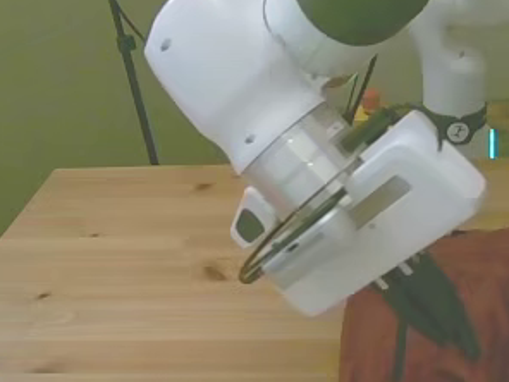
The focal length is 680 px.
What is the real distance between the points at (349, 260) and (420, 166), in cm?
10.8
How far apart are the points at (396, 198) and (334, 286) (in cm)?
10.7
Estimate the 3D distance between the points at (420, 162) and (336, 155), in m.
0.064
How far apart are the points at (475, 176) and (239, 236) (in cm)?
19.4
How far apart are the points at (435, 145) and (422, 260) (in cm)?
9.7
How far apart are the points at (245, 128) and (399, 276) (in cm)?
15.9
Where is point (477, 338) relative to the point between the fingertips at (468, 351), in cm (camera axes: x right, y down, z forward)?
0.6, -1.1, -0.2
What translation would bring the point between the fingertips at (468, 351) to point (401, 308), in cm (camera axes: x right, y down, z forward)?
-5.3, -3.5, -0.6
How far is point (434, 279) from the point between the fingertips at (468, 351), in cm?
6.9
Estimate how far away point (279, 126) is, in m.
0.469
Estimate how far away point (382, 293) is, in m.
0.530
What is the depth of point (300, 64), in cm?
51.4
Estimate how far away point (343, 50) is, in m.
0.488
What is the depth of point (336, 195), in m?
0.491
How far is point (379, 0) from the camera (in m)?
0.442
